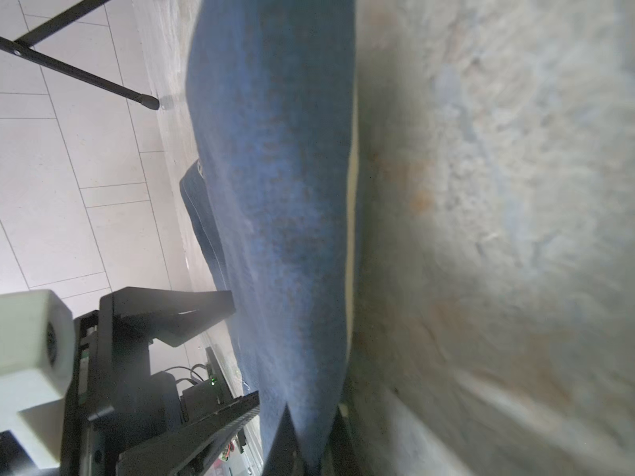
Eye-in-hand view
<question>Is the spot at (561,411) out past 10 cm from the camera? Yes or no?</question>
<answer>no</answer>
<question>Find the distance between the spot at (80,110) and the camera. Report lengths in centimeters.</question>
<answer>55.5 cm</answer>
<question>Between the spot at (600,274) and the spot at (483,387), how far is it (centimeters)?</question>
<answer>3.8 cm</answer>
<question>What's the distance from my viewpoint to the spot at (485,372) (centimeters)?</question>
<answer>6.6 cm</answer>
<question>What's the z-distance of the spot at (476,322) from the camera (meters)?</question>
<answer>0.066 m</answer>
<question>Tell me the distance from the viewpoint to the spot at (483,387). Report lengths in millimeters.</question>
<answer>68 mm</answer>
